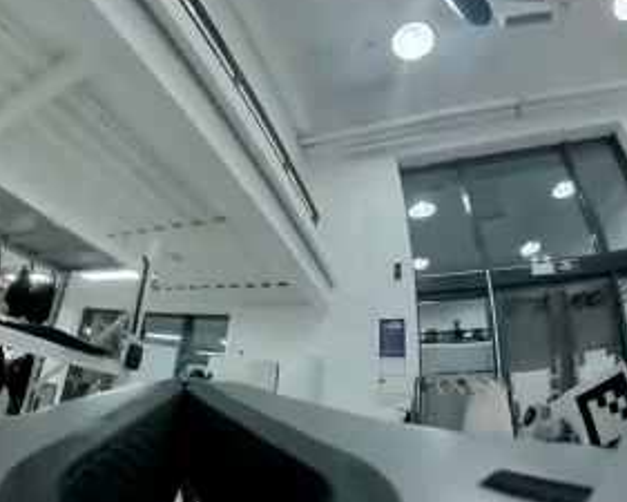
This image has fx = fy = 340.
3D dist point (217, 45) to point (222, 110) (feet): 3.3
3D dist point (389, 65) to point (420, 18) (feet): 2.4
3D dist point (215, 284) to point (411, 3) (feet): 14.2
